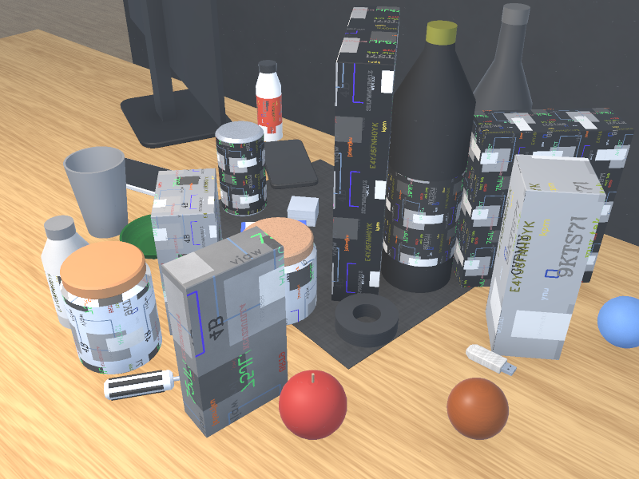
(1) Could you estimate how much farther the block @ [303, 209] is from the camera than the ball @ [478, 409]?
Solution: ~0.325 metres
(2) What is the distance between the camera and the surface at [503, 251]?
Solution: ~0.690 metres
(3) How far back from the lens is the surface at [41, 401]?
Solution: ~0.662 metres
